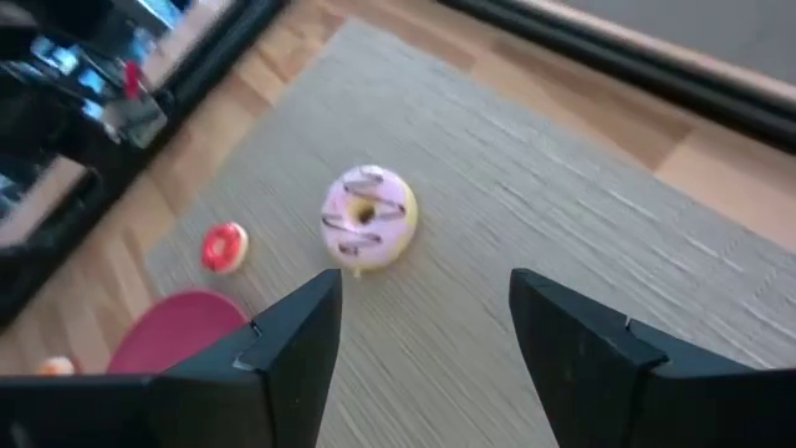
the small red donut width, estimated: 4.5 cm
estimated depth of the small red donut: 37.8 cm
